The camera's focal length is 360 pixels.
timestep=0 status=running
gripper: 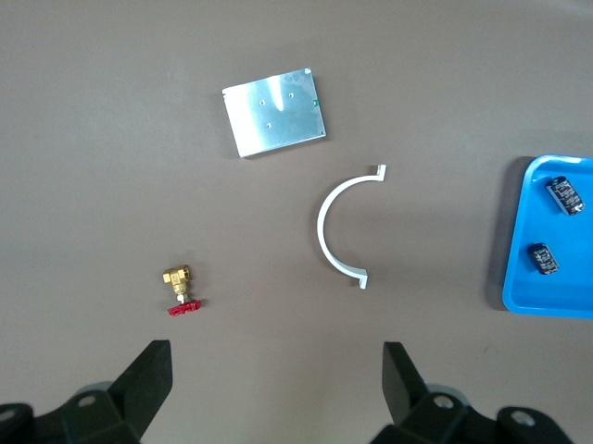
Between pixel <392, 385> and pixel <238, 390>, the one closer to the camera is pixel <392, 385>.
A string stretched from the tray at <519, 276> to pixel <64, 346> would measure 31 inches.
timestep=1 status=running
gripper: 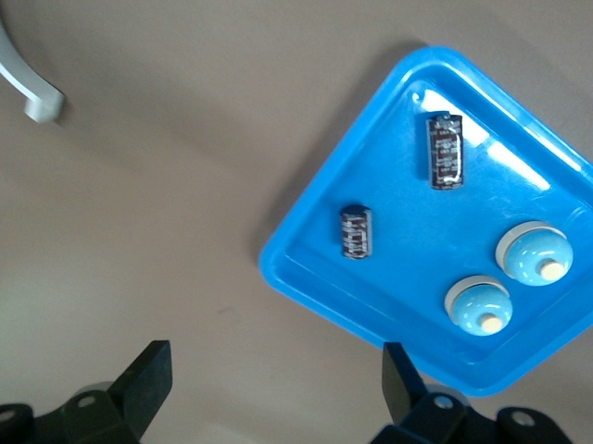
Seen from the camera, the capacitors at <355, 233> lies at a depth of 13 inches.
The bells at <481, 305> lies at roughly 14 inches from the camera.
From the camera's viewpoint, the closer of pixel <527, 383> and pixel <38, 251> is pixel <38, 251>.
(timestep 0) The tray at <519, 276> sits 24 inches from the camera.
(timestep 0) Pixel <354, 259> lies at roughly 23 inches from the camera.
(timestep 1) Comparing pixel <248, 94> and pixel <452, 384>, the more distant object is pixel <452, 384>.
